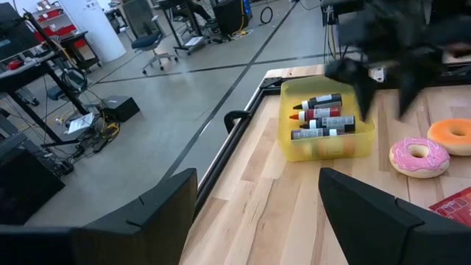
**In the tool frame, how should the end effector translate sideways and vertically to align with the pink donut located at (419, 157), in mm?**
You'd move 306 mm right and 123 mm down.

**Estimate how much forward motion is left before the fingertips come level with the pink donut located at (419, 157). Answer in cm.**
27.7 cm.

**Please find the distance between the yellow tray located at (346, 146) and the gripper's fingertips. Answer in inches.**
15.9 in, roughly.

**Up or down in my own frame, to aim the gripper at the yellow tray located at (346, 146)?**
You'd move down.

